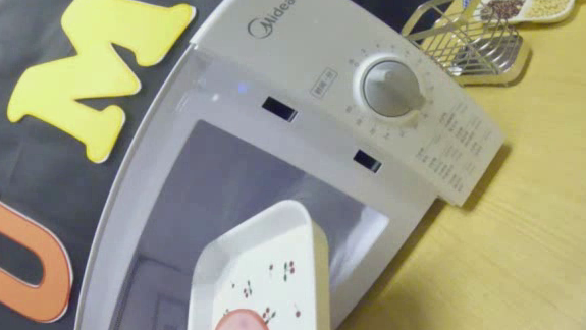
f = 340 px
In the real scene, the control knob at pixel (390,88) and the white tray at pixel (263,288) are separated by 16.9 centimeters, point to point.
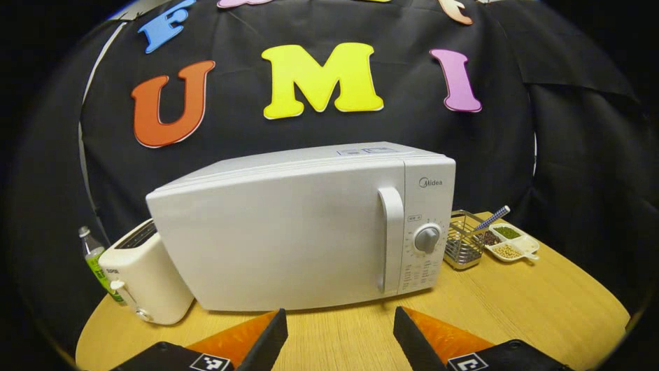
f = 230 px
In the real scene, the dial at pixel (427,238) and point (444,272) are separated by 16.2 centimeters, point to point.
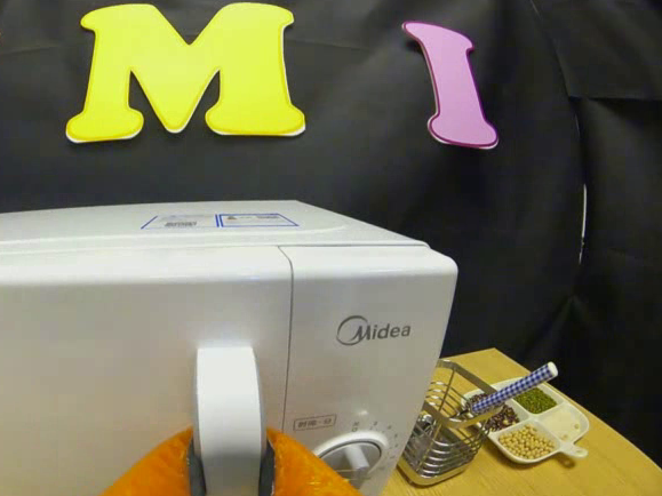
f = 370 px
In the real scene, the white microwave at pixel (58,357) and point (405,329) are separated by 12.4 centimeters, point to point.
